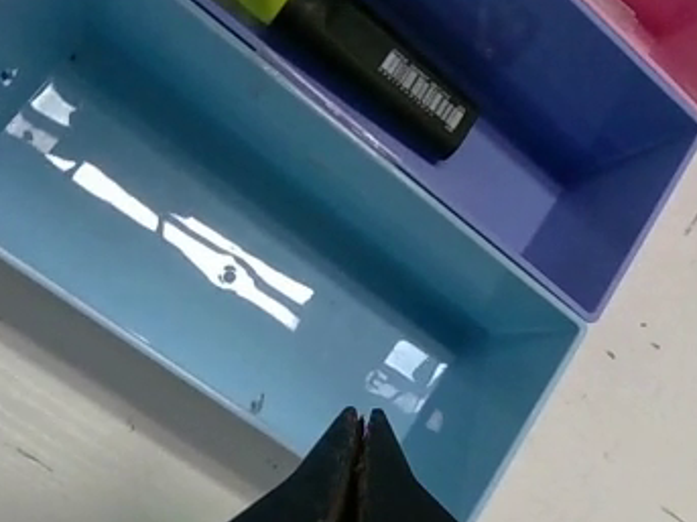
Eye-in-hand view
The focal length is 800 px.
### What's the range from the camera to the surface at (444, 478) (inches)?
9.0 inches.

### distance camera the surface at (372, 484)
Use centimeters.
Around 10.4 centimeters.

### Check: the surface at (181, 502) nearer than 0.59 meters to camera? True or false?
true

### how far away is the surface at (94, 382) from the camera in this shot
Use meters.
0.245 meters from the camera.

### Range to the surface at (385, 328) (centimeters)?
27.2 centimeters.

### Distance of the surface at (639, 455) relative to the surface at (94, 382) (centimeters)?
About 20.5 centimeters, straight-line.

